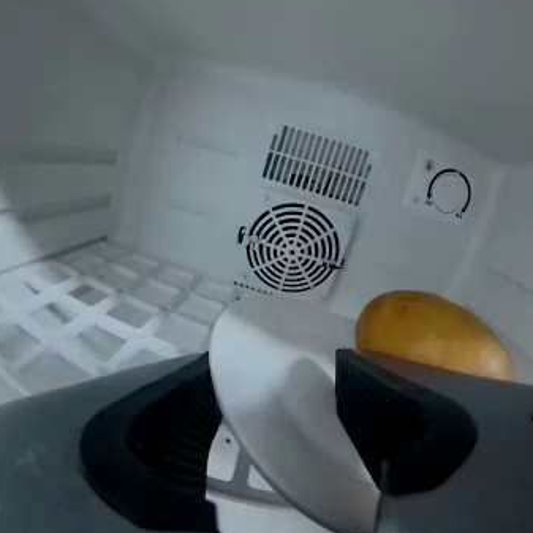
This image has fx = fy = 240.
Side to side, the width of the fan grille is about 7.4 centimeters.
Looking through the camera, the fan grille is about 18.3 centimeters away.
